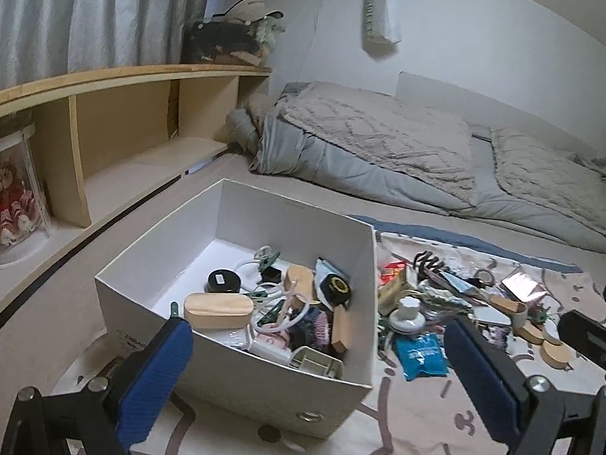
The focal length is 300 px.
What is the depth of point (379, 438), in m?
0.264
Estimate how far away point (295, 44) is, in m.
1.139
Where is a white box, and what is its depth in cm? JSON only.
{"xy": [241, 381], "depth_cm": 23.0}
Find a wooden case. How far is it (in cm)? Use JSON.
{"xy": [219, 311], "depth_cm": 33.3}
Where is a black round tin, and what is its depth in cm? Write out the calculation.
Location: (223, 281)
Endpoints: (207, 281), (241, 281)
Size in the image = 241 - 207 = 34 px
Real size ~ 4.9 cm
Distance = focal length * real size / size in the image = 300 * 4.9 / 34 = 43.2 cm
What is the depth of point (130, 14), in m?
0.610
